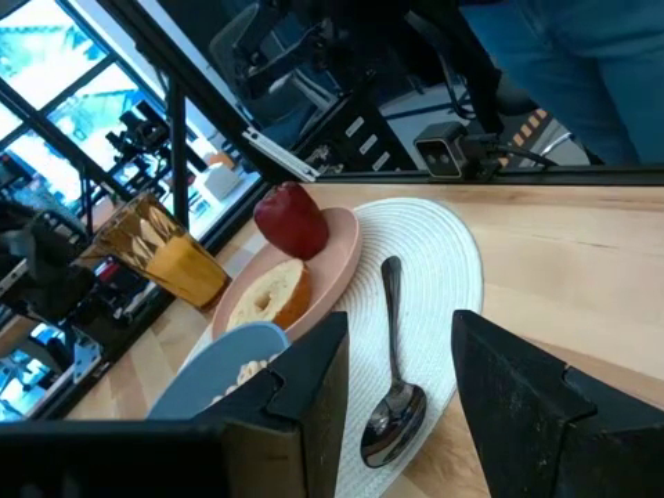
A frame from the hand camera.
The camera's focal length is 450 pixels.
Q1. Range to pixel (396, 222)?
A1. 47.6 cm

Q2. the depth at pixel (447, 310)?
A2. 32.9 cm

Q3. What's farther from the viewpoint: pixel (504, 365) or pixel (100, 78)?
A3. pixel (100, 78)

